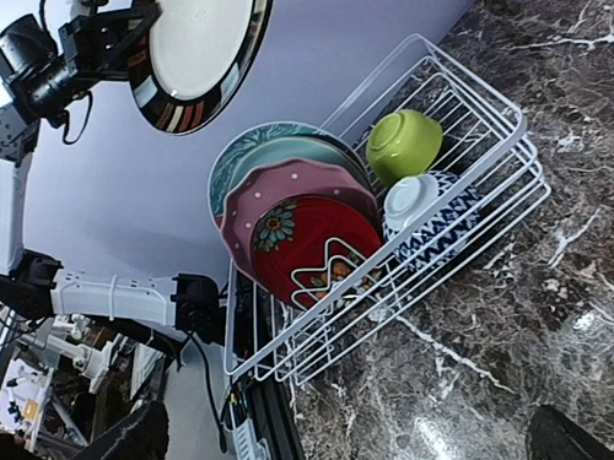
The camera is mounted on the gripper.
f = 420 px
Q1. Splitting the image down the middle, would the left piece hold more or less of the blue-white bowl at pixel (414, 193) than the right piece? Format: JSON
A1. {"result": "less"}

Q2. Sliding the blue-white bowl at pixel (414, 193) straight sideways out of the frame, which way is the longer trip, left or right? Format: JSON
A2. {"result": "left"}

Q3. Suppose a fan blew on the lime-green bowl at pixel (405, 140) from the side that faces the centre of the picture. Which way would it get pushed, right or left? Format: JSON
A3. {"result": "right"}

